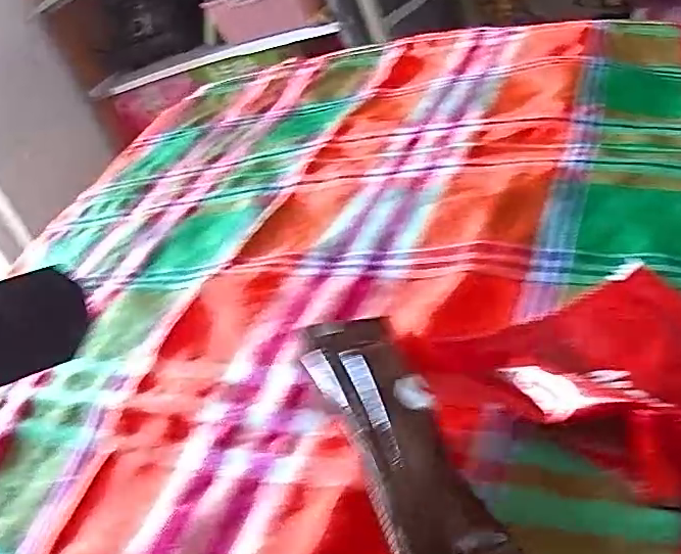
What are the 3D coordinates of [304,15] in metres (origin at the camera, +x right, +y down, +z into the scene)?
(-0.063, -0.444, 0.994)

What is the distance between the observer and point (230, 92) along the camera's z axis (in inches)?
18.20

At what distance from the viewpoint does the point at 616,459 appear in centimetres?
12.8

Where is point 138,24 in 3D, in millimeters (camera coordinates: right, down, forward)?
(-441, -583, 1274)

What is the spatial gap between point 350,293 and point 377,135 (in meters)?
0.125

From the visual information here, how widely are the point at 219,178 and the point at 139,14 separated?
1134 mm

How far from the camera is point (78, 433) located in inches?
8.08

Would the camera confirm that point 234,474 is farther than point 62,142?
No

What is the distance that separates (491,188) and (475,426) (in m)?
0.112

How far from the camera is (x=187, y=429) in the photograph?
18.4 cm

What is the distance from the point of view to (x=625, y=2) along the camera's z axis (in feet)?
3.389

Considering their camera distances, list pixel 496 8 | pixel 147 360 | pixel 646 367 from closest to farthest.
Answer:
pixel 646 367 → pixel 147 360 → pixel 496 8

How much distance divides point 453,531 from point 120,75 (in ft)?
4.753

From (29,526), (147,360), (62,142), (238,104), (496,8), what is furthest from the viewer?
(62,142)

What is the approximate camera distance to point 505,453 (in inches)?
5.58

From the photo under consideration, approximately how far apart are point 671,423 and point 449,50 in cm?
31.6

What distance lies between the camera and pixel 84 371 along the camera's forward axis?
23.5cm

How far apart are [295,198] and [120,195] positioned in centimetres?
15.4

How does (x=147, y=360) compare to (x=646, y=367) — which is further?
(x=147, y=360)

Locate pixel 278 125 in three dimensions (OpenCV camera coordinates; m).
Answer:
(-0.037, -0.093, 0.372)

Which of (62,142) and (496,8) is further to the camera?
(62,142)

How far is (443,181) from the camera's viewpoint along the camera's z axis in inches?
9.81

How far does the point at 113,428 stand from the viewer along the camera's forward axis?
0.653 ft
